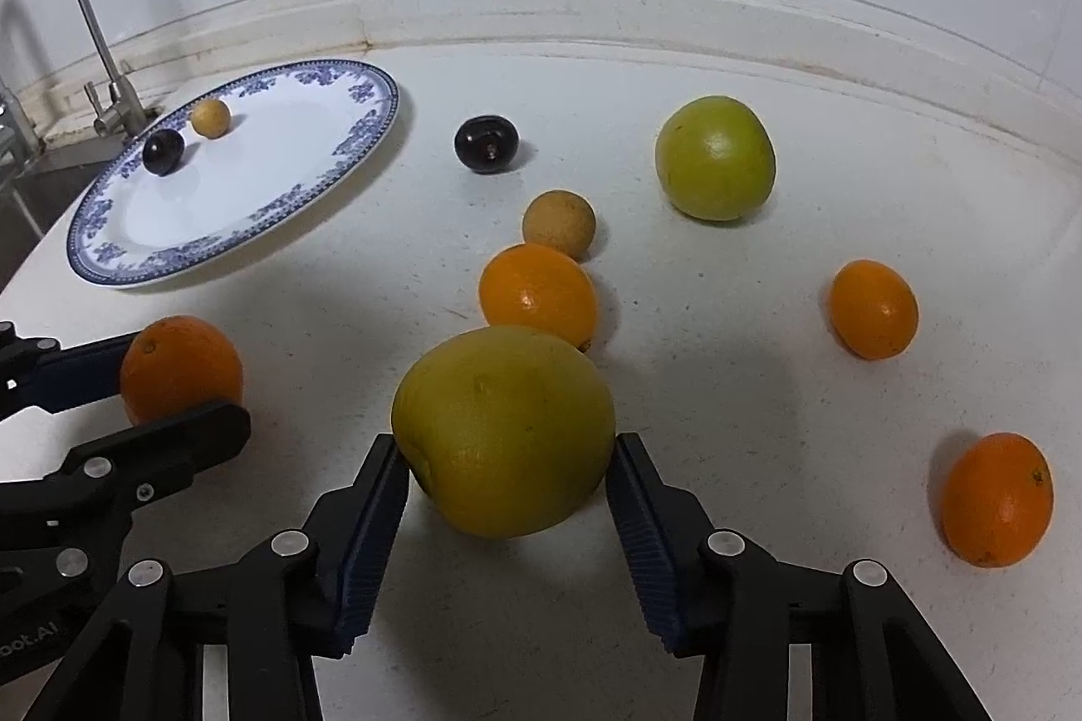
[INFO] the yellow fruit at 501,419 depth value: 9.7 cm
[INFO] the dark fruit at 487,142 measured width: 2.8 cm
[INFO] the yellow fruit at 501,419 - width: 4.5 cm
[INFO] estimated depth of the plate at 302,120: 28.3 cm
[INFO] camera range to the dark fruit at 487,142: 21.5 cm
